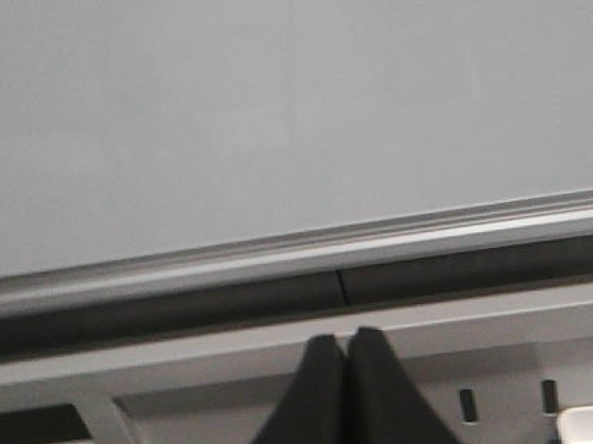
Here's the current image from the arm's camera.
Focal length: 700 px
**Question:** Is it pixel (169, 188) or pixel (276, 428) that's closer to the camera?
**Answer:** It's pixel (276, 428).

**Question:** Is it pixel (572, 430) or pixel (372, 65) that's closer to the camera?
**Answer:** It's pixel (372, 65).

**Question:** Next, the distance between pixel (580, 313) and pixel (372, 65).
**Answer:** Around 15 cm, point to point.

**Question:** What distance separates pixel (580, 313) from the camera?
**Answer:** Close to 31 cm.

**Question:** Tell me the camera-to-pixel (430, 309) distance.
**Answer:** It's roughly 32 cm from the lens.

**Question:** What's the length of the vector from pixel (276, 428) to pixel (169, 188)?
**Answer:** It comes to 22 cm.

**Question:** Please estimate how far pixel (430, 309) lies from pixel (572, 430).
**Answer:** Estimated: 10 cm.

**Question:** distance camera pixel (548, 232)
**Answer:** 28 cm, roughly.

